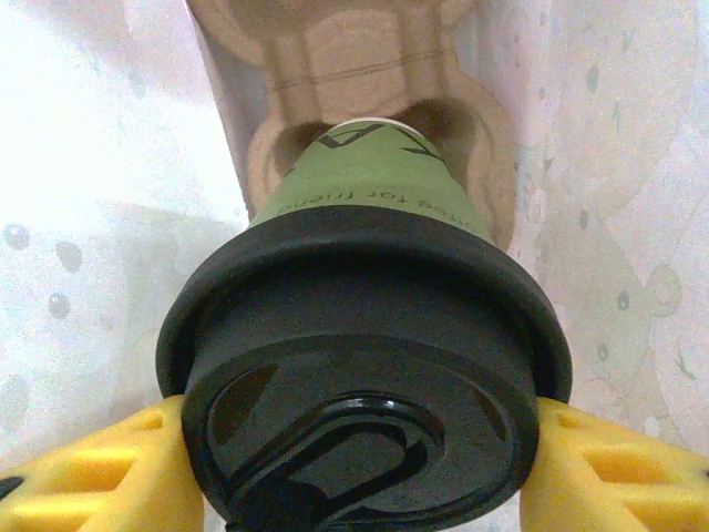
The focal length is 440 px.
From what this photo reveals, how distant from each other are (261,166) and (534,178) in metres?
0.11

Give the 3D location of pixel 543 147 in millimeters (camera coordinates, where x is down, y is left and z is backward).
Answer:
(-42, -68, -156)

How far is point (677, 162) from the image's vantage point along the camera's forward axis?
0.299ft

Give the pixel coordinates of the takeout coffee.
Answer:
(366, 200)

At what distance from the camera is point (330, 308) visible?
0.225 ft

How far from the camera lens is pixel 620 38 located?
0.11 meters

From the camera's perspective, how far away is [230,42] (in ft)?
0.50

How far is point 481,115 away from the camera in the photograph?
16.6cm

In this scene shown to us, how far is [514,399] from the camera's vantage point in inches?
2.84

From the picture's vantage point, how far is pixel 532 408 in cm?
7.3

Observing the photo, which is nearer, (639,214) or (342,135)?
(639,214)

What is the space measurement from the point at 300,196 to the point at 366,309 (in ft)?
0.14

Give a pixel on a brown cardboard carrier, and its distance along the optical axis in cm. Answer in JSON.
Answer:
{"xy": [342, 68], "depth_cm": 15.7}

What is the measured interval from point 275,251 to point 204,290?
1.6 cm

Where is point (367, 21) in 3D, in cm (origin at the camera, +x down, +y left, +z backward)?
(-8.5, -0.4, -15.0)

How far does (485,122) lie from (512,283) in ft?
0.36

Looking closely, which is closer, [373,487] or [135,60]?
[373,487]

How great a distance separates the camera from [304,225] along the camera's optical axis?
76 mm

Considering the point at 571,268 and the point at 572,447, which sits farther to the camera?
the point at 571,268
